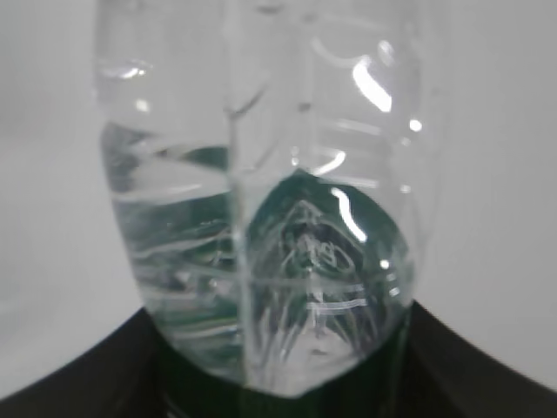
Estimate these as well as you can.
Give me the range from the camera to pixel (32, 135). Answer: 21.3 cm.
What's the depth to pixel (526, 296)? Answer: 26.8 cm.
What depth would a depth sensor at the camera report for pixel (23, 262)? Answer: 20.8 cm.
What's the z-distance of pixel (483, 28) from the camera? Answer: 27.6 cm.
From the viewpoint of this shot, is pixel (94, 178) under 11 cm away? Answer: No.
